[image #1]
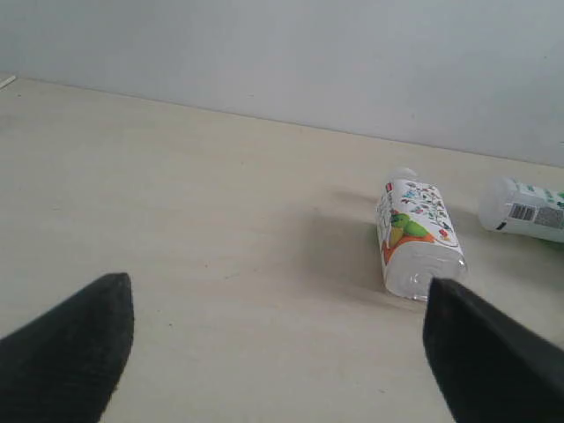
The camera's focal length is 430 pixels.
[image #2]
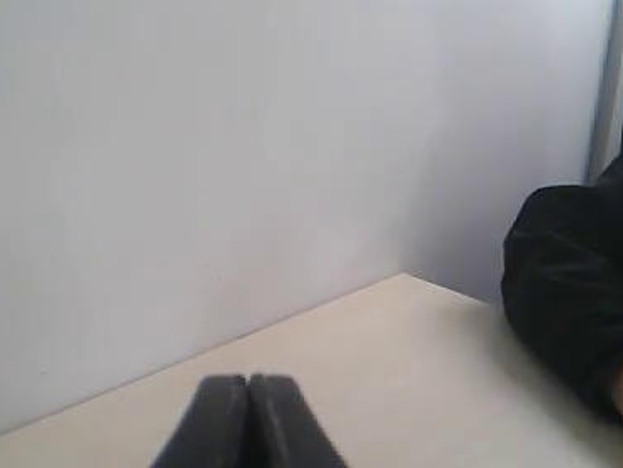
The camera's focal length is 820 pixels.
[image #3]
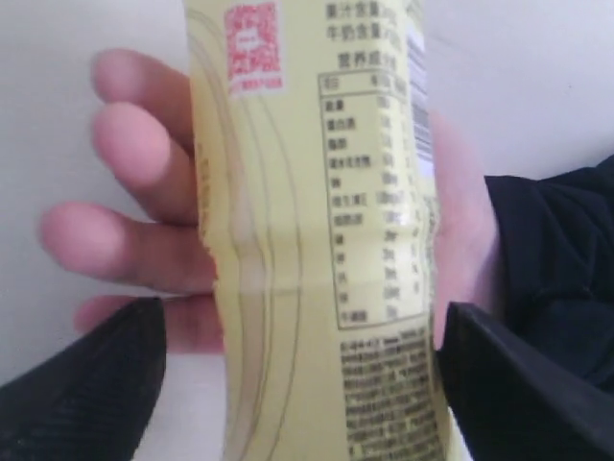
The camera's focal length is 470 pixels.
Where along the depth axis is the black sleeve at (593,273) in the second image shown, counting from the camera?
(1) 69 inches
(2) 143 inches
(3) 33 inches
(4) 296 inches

3

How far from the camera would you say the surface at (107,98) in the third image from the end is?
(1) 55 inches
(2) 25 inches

2

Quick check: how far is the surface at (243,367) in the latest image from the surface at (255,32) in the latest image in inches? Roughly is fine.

3 inches

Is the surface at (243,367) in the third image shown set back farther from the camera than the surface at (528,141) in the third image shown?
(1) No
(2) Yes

1

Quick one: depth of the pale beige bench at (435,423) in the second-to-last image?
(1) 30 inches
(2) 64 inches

1

